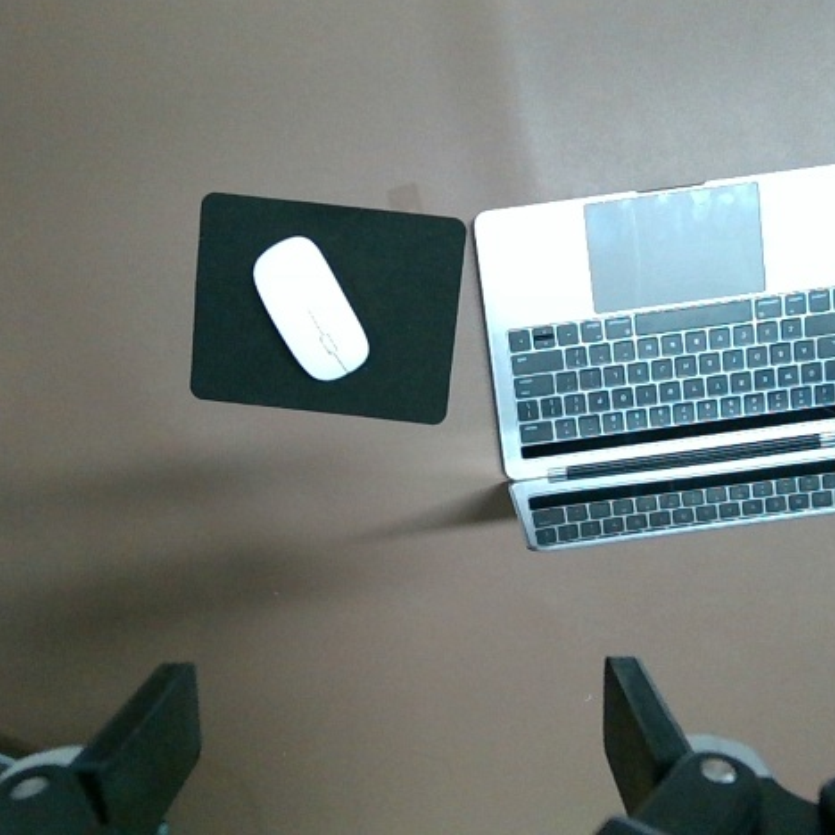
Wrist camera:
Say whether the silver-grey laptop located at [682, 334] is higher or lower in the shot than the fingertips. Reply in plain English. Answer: In the shot, the silver-grey laptop located at [682, 334] appears higher than the fingertips.
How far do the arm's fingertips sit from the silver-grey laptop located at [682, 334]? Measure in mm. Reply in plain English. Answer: Around 438 millimetres, I'd say.
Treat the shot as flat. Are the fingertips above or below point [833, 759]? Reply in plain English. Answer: In the shot, the fingertips are above point [833, 759].
